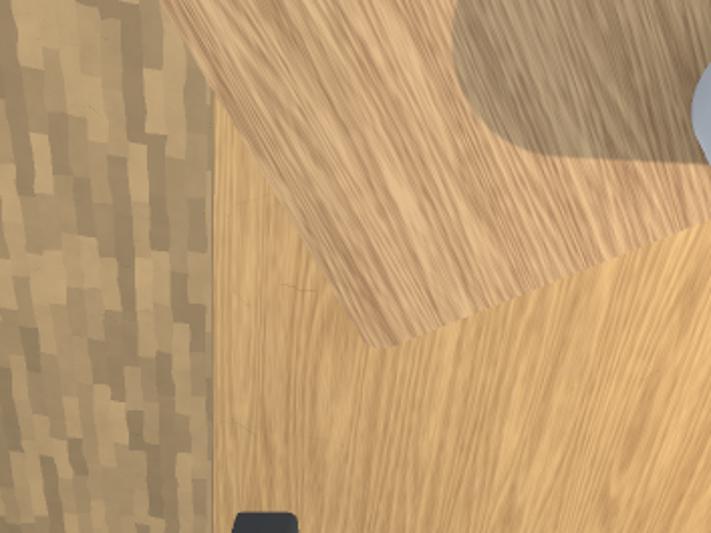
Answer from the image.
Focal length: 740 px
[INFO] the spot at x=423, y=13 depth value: 33.1cm
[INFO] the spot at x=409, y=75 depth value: 34.3cm
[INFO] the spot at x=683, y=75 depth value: 33.1cm
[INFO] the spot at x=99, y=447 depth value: 139.9cm
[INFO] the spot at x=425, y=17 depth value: 33.2cm
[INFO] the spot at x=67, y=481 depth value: 144.4cm
